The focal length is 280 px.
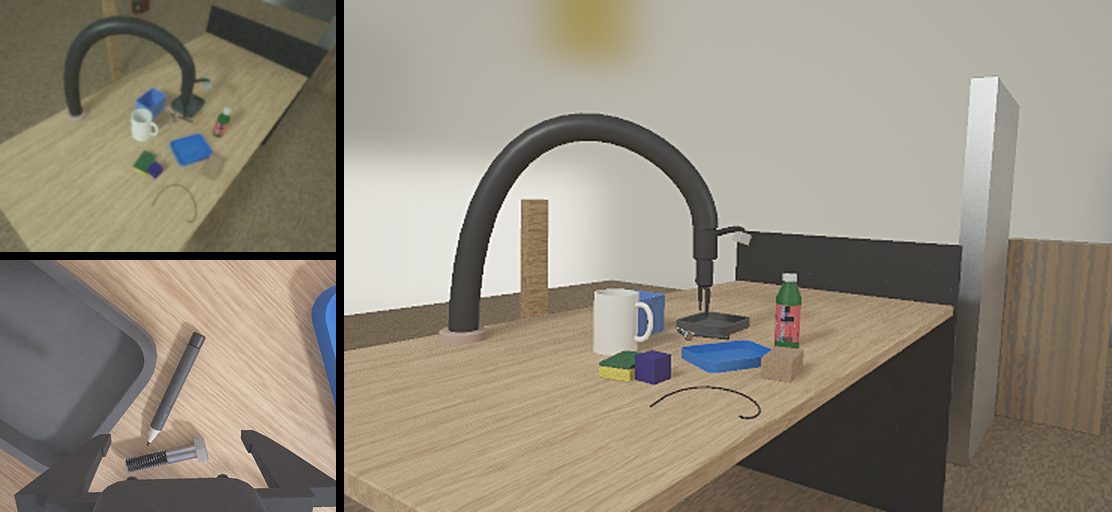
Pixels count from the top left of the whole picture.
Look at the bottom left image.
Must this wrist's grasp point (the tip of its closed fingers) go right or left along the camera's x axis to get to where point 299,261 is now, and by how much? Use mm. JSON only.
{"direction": "right", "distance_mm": 86}

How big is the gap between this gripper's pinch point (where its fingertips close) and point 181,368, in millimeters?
55

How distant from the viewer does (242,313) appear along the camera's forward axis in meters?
0.20

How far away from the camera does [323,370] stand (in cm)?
21.3

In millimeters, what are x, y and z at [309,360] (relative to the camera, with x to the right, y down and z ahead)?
(107, -19, 211)

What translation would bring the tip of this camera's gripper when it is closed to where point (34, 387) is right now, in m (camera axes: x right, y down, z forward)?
(-0.107, -0.029, 0.045)

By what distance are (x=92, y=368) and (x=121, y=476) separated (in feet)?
0.32

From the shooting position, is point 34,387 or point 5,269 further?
point 34,387

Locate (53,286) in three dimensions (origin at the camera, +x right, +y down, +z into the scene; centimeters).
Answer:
(-8.0, -6.9, 19.6)

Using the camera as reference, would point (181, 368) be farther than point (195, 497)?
Yes

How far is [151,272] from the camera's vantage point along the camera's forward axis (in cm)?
19.6

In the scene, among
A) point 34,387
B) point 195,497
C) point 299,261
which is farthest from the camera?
point 34,387

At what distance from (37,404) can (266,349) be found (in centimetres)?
18.1

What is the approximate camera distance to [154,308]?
0.20m

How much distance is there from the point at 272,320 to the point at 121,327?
10.8cm

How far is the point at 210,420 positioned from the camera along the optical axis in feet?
0.74

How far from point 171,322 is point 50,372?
98 mm

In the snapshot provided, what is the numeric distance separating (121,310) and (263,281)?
0.10m

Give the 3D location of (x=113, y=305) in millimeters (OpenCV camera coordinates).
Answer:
(-38, -55, 194)

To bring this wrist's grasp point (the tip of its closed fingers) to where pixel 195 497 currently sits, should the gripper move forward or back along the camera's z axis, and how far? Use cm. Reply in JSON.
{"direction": "back", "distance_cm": 8.0}

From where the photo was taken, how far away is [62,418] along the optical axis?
8.77 inches

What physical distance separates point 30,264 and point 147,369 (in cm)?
10.8

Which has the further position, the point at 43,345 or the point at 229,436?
the point at 229,436

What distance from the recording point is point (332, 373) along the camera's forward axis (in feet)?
0.67

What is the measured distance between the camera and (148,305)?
0.20m

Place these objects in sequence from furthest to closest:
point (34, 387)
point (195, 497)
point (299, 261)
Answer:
point (34, 387) > point (299, 261) > point (195, 497)

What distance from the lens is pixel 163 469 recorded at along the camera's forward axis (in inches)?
9.35
